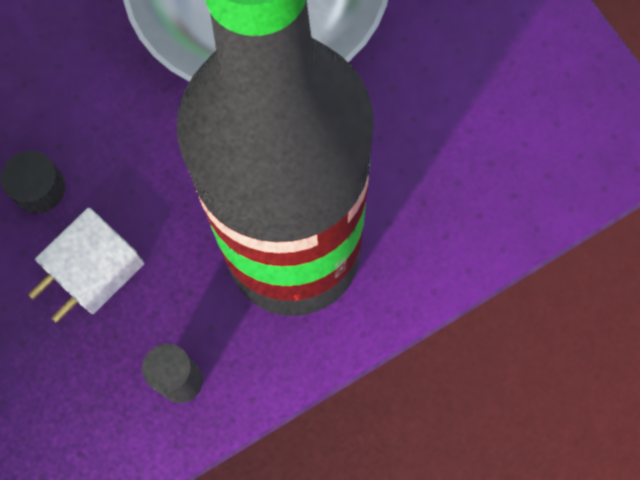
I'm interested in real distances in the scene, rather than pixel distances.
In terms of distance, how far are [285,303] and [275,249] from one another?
10.7 centimetres

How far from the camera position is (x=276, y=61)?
0.962 ft

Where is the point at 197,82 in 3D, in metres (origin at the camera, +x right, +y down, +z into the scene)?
(-0.044, -0.057, 0.352)

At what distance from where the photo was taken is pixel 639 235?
1.327 m

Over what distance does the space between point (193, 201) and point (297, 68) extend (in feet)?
0.874

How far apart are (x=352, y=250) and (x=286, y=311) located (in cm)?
7.5

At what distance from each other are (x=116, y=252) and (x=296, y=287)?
112 millimetres

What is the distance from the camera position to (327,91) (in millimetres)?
334

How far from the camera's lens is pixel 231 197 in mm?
360

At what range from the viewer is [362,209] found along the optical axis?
433 mm

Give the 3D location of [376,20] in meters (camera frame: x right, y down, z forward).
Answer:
(0.032, -0.126, 0.558)

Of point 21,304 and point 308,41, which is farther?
point 21,304

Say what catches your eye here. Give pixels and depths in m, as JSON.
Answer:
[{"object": "cap", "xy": [33, 182], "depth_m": 0.543}, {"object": "cylinder", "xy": [172, 373], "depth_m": 0.484}]

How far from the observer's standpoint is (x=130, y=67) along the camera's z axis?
0.585m

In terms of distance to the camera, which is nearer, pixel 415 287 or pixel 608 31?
pixel 415 287

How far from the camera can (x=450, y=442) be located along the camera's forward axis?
125.3cm

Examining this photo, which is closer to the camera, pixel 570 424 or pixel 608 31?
pixel 608 31

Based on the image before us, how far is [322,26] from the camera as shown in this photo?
586mm
